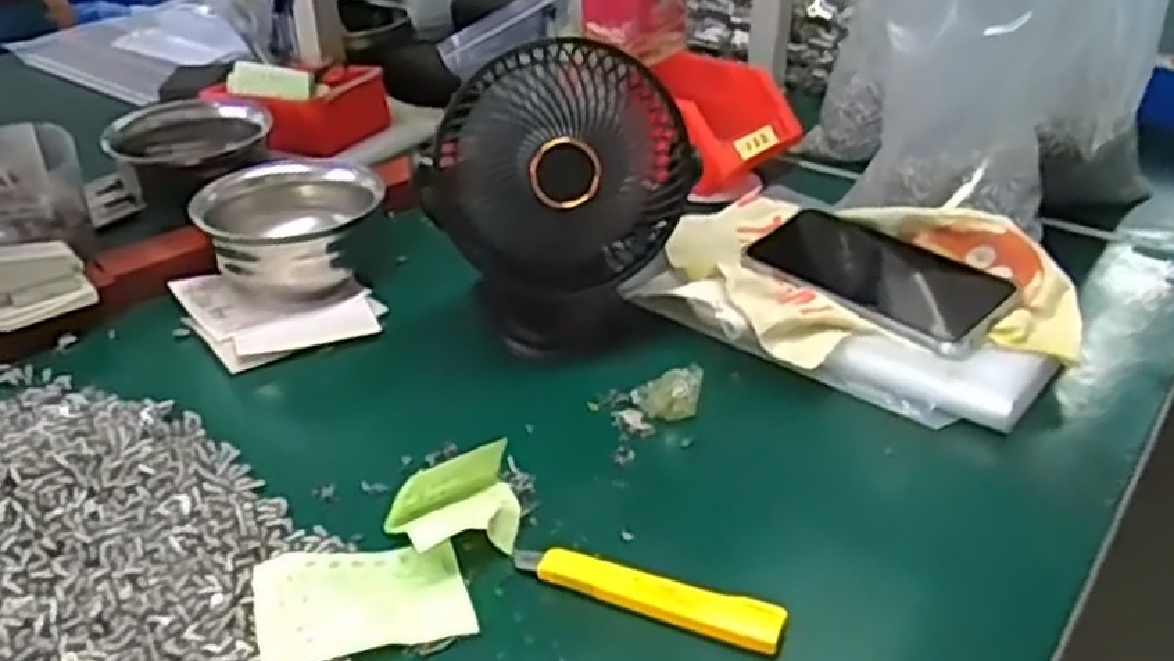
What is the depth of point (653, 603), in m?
0.46
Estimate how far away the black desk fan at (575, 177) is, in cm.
62.1
